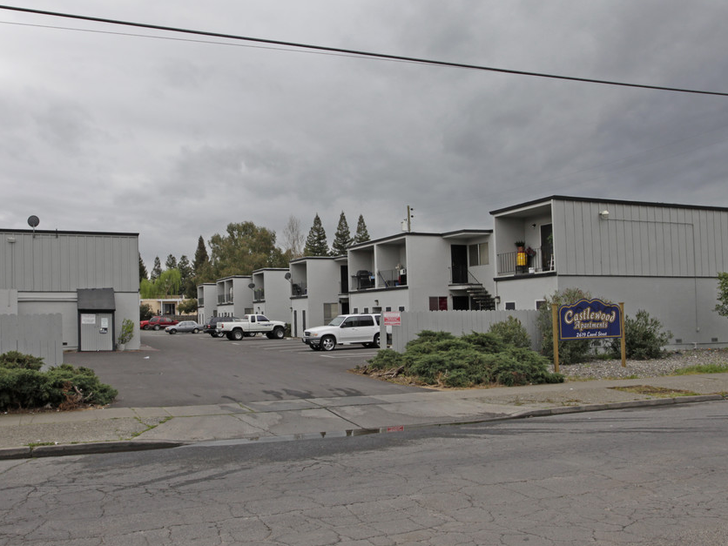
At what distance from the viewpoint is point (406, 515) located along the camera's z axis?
6.19 metres

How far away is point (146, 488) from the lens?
7307 mm

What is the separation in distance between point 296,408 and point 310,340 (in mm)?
17596

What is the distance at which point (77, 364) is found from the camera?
78.9 ft

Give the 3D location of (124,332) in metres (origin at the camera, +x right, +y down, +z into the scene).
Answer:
(-11.74, 2.91, 32.06)

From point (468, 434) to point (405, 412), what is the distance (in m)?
2.57

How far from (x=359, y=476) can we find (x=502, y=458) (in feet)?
6.94

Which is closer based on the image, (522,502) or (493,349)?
(522,502)

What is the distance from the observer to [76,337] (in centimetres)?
3140

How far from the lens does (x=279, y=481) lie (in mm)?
7546

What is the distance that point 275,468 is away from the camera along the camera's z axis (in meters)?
8.26

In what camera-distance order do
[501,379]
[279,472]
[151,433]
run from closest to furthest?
[279,472] < [151,433] < [501,379]

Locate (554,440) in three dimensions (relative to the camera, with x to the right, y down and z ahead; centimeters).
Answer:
(279, 246, 1012)

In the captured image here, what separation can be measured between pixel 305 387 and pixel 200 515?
10558 millimetres

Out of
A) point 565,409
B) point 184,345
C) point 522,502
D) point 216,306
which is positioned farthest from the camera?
point 216,306

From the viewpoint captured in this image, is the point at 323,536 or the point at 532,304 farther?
the point at 532,304

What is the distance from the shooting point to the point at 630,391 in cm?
1574

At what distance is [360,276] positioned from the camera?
43378 mm

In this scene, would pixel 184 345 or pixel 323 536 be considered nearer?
pixel 323 536

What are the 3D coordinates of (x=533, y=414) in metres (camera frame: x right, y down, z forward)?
(3.20, 2.70, 13.00)

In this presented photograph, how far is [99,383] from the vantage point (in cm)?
1351

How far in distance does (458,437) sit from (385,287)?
29574mm

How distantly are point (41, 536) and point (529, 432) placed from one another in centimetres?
760
